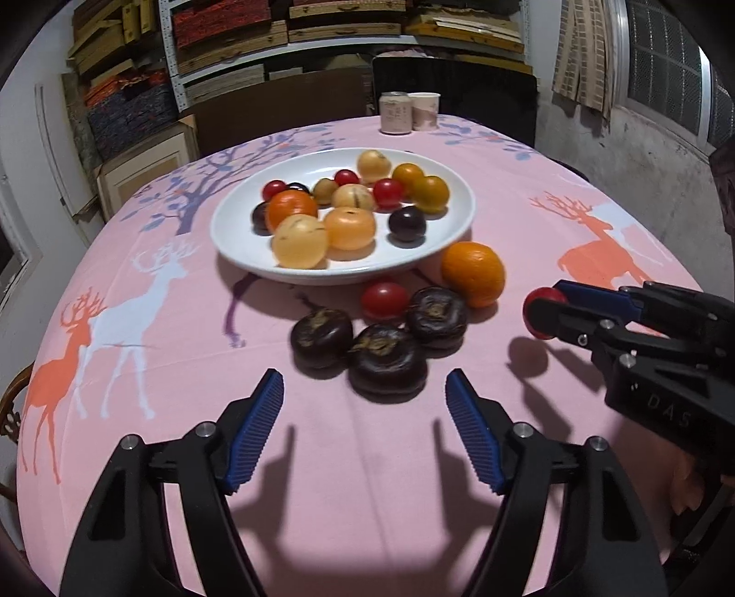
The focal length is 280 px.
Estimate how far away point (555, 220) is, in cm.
26.6
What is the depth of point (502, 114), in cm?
117.3
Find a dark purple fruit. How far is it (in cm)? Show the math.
Location: (407, 222)
Endpoints: (391, 232), (425, 217)
Size in pixels = √((425 − 391)² + (232 − 217)²) = 37 px
Physical size ≈ 3.1 cm
Distance = focal length × physical size / size in pixels = 280 × 3.1 / 37 = 23.5 cm
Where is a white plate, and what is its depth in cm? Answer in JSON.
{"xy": [230, 228], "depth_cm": 24.8}
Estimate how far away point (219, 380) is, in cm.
16.6
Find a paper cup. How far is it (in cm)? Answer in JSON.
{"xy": [425, 102], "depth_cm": 46.4}
